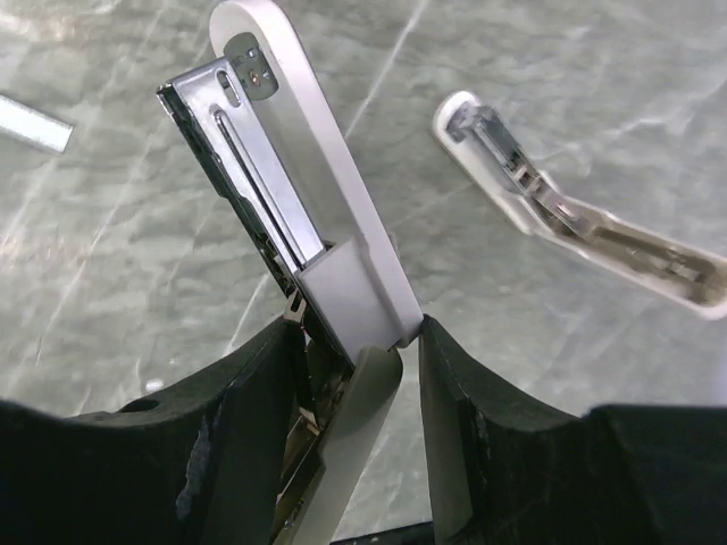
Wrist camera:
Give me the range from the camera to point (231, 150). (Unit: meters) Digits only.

0.102

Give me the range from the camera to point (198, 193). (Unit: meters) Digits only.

0.207

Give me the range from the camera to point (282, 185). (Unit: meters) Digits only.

0.109

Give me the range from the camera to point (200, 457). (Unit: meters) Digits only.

0.069

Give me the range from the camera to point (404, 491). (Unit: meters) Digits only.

0.326

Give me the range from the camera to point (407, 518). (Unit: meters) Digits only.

0.337

